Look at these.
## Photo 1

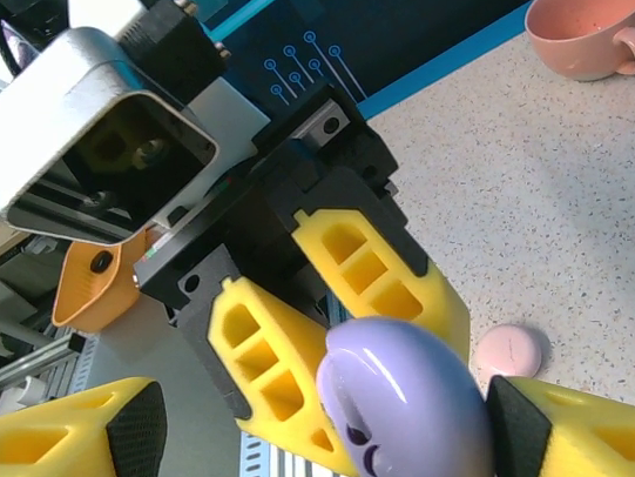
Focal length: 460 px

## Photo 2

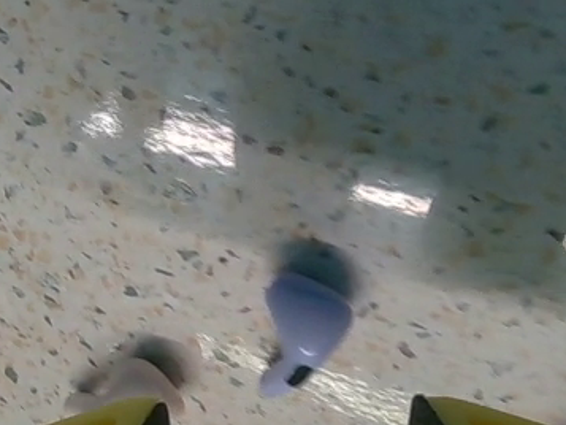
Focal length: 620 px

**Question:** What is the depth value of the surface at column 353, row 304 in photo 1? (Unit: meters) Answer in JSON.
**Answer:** {"result_m": 0.122}

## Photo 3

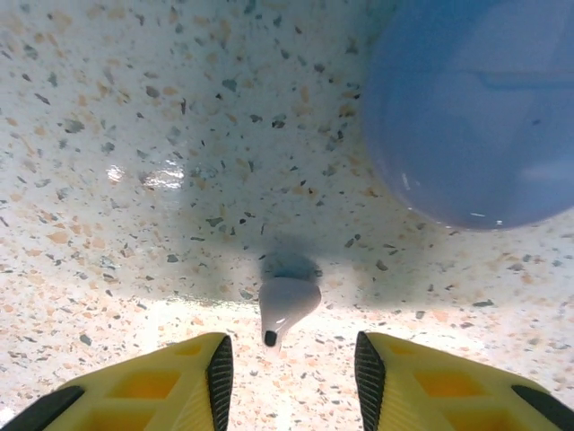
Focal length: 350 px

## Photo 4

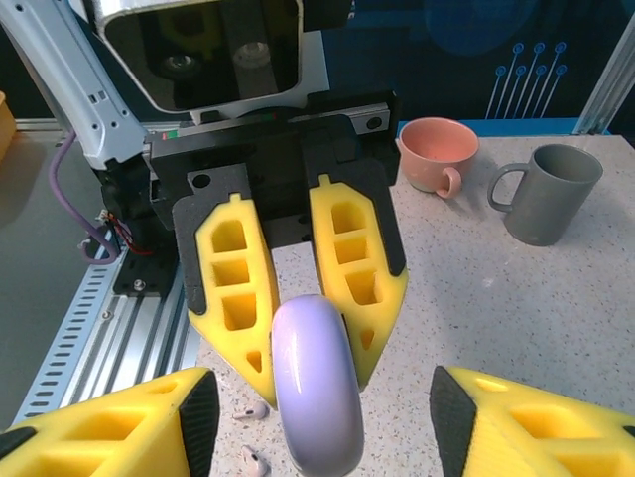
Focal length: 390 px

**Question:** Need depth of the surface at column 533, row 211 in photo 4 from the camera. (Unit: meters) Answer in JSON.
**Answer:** {"result_m": 0.498}

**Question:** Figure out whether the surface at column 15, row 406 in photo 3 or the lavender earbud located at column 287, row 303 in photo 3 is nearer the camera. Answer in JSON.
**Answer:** {"result": "lavender earbud located at column 287, row 303 in photo 3"}

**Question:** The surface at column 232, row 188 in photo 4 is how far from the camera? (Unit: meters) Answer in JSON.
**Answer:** {"result_m": 0.126}

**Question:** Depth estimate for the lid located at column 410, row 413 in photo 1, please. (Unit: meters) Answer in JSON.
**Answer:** {"result_m": 0.083}

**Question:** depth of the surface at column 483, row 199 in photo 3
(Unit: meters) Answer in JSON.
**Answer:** {"result_m": 0.062}

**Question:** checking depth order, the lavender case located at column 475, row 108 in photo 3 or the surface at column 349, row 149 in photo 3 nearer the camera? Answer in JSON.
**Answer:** {"result": "lavender case located at column 475, row 108 in photo 3"}

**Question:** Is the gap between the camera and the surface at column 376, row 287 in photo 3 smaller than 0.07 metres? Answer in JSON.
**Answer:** {"result": false}

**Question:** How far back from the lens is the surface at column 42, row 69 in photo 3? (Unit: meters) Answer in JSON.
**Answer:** {"result_m": 0.071}

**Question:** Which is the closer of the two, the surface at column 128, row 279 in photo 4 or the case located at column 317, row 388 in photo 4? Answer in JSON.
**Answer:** {"result": "case located at column 317, row 388 in photo 4"}

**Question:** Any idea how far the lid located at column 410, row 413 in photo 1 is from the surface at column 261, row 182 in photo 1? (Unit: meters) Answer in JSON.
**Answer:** {"result_m": 0.084}

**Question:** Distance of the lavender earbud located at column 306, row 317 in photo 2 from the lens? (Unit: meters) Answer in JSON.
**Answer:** {"result_m": 0.107}

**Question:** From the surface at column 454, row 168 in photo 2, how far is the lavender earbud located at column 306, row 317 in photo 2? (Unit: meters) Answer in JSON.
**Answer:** {"result_m": 0.035}

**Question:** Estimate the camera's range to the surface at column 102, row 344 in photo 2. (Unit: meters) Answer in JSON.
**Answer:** {"result_m": 0.139}

